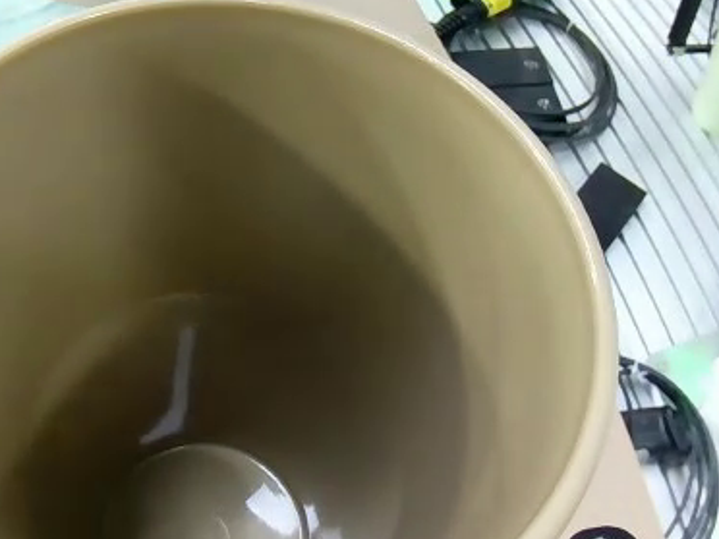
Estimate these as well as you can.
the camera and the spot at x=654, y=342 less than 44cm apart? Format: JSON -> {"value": false}
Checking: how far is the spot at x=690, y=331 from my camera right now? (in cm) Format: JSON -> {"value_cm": 62.9}
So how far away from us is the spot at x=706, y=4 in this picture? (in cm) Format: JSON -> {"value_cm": 85.4}
